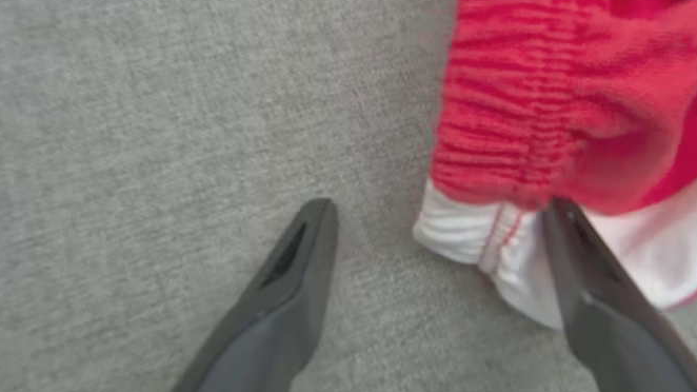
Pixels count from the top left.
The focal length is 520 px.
Estimate the true distance between the elastic waistband at (x=516, y=38) and the spot at pixel (x=305, y=94). (Unit: centimeters) Answer in JSON.
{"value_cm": 5.0}
If I'm looking through this camera, how far away is the elastic waistband at (x=516, y=38) (centimeters)? Answer in JSON.
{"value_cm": 7.9}
please estimate depth for the spot at pixel (x=305, y=94)
(Unit: centimeters) Answer in JSON.
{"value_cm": 11.4}
From this vantage point, how far off is the spot at pixel (x=260, y=178) (centimeters)? Answer in JSON.
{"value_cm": 10.8}
I'd like the distance from the camera to the spot at pixel (x=279, y=162). (Unit: centimeters) Answer in JSON.
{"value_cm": 10.9}
